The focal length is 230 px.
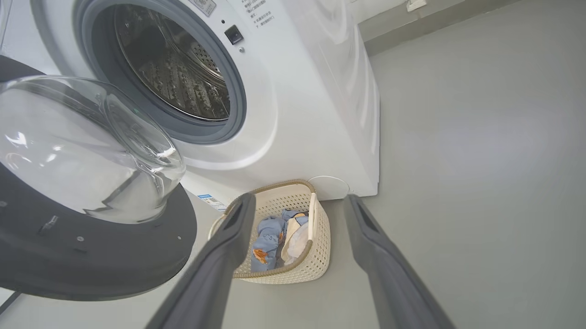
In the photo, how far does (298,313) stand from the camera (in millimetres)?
513

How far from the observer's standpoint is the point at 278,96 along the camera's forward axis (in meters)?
0.387

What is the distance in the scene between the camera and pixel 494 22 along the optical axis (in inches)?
29.08

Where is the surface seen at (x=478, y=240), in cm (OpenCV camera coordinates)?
(35.7, 11.1, 41.7)

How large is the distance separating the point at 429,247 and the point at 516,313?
0.160m

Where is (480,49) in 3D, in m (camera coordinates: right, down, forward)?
(0.618, -0.434, 0.700)

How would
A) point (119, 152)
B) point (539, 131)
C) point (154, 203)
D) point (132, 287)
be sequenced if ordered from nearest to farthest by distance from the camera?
1. point (132, 287)
2. point (119, 152)
3. point (154, 203)
4. point (539, 131)

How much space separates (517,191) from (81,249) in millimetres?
712

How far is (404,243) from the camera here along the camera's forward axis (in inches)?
19.14

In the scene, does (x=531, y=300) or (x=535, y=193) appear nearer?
(x=531, y=300)

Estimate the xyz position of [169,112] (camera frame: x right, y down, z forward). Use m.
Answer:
(-0.324, -0.187, 0.594)

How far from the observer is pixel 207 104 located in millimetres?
782

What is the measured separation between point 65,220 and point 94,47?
36.9 centimetres

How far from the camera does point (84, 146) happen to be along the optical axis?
0.970 feet

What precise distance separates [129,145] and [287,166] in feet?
1.024

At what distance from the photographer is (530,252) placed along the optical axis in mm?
365

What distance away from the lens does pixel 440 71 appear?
29.09 inches

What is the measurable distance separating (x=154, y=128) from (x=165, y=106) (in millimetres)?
234

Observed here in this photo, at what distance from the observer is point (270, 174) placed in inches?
23.06

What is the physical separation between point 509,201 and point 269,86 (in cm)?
51.2

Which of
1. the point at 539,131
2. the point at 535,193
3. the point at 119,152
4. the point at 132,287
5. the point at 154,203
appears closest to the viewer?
the point at 132,287

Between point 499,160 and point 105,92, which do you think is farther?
point 499,160

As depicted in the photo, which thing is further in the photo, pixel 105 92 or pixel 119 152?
pixel 105 92
